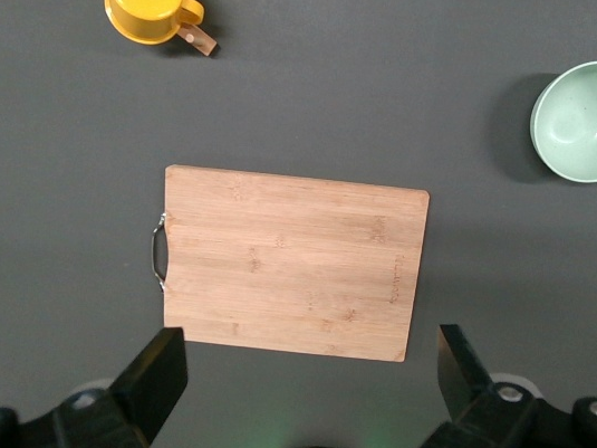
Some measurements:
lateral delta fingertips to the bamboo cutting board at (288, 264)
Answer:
left 0.057m
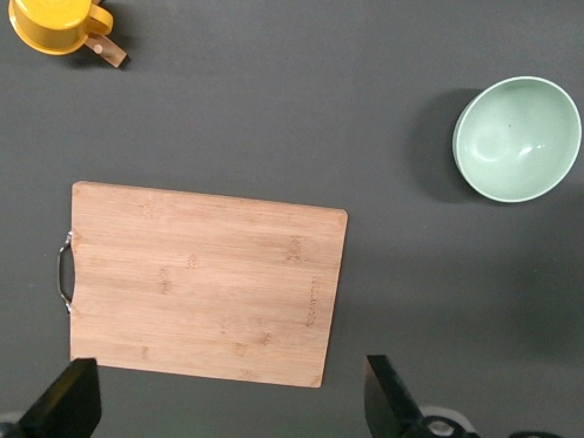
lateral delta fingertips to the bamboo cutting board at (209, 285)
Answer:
left 0.055m
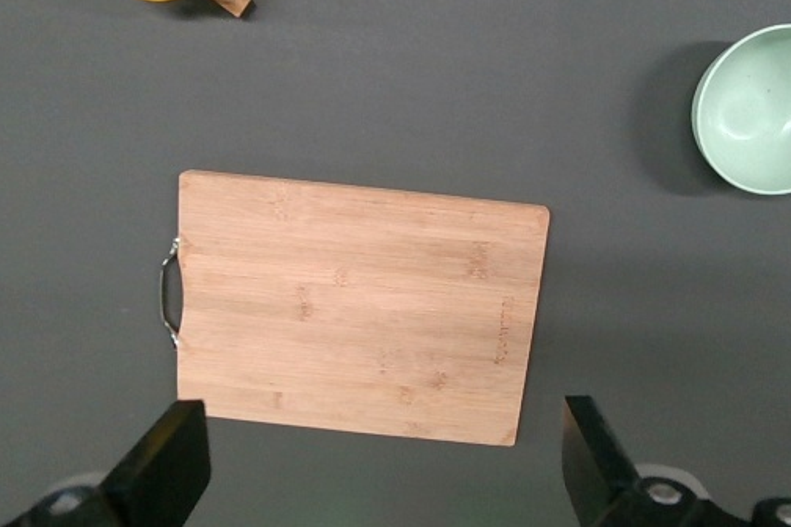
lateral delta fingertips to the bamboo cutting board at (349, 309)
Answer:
left 0.061m
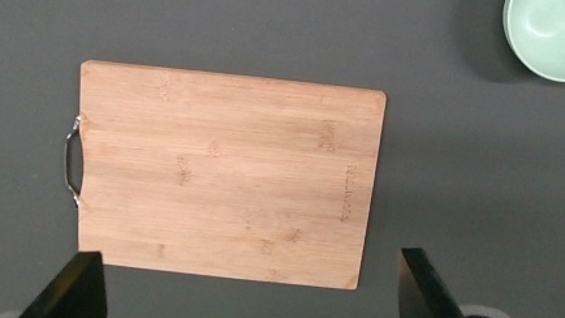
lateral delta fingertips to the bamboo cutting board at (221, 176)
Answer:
left 0.061m
